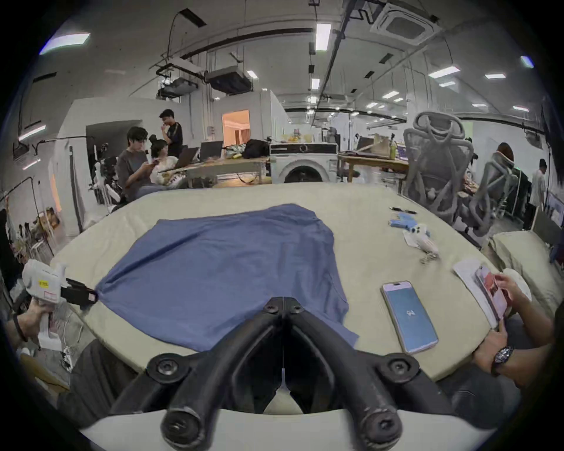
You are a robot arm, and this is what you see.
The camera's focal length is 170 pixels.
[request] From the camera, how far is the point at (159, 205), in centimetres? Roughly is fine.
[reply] 84cm, roughly.
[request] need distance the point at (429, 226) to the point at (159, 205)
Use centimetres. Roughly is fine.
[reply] I'd say 137cm.
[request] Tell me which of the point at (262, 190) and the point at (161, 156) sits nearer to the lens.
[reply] The closer one is the point at (262, 190).
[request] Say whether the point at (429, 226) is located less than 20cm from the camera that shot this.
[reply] No.
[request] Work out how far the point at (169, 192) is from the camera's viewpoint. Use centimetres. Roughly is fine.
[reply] Close to 119cm.
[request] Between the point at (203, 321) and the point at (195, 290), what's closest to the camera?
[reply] Closer: the point at (203, 321)
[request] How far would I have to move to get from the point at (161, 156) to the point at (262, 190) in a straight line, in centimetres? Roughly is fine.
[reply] Looks like 180cm.
